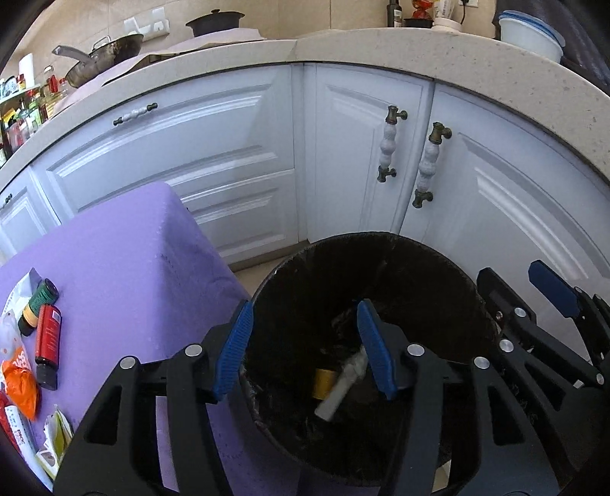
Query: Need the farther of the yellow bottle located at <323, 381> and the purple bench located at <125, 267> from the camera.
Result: The yellow bottle is further away.
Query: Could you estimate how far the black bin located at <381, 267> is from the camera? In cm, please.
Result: 29.5 cm or so.
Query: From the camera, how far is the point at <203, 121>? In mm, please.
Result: 466 mm, roughly.
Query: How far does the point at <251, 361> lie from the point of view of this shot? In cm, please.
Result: Roughly 18.0 cm.
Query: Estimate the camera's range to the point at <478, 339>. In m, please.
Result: Around 0.202 m.
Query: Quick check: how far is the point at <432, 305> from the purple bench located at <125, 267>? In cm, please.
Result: Estimated: 34.8 cm.
